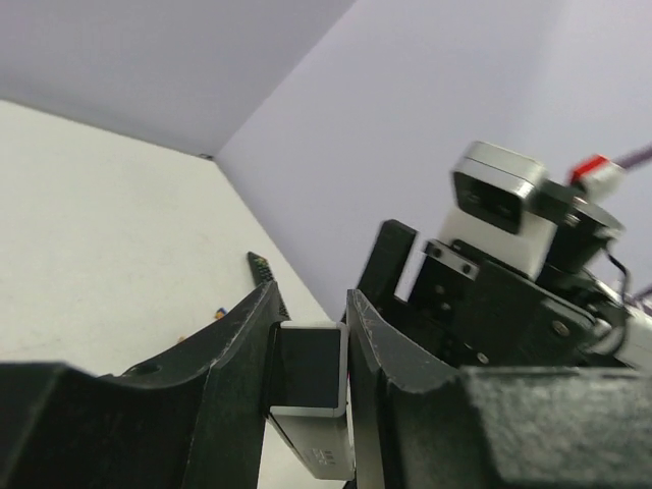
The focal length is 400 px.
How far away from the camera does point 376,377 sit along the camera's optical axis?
6.8cm

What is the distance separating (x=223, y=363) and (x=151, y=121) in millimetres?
841

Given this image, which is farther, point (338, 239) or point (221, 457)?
point (338, 239)

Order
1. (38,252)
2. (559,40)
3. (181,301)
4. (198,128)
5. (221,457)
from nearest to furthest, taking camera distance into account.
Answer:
1. (221,457)
2. (38,252)
3. (181,301)
4. (559,40)
5. (198,128)

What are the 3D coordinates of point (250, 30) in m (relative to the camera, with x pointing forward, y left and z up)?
(0.766, 0.142, 0.422)

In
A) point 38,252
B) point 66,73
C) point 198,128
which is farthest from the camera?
point 198,128

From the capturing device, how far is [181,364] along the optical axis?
76 millimetres

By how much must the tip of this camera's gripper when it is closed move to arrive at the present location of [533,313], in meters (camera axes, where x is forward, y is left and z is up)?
(0.053, -0.111, -0.015)

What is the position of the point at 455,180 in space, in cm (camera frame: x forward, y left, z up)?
(21.2, -7.0, 3.6)

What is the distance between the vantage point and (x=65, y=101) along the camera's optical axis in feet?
2.132

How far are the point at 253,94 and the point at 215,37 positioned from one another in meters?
0.202

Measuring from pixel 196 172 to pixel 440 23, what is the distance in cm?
59.6

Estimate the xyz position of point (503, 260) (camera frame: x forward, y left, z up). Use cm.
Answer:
(22.4, -10.1, -0.6)

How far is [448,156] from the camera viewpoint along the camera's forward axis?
31.85 inches

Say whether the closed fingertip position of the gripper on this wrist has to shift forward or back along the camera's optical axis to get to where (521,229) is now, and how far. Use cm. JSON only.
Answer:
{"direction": "forward", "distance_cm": 6.0}

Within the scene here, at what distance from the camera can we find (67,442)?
0.117 feet

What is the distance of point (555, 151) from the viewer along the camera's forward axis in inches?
29.00

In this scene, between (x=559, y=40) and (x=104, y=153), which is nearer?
(x=104, y=153)

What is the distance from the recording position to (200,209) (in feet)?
2.523

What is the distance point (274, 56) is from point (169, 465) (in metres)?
0.932

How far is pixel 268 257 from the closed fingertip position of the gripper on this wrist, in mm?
714

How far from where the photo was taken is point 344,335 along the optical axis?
0.125 m

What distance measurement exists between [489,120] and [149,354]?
2.362 feet

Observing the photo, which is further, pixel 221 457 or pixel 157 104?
pixel 157 104

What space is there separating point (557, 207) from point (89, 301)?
1.488ft

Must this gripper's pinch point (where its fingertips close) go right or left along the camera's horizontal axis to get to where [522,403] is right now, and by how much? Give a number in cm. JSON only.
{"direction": "right", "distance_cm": 2.1}

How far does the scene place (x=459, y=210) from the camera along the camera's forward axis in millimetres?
235
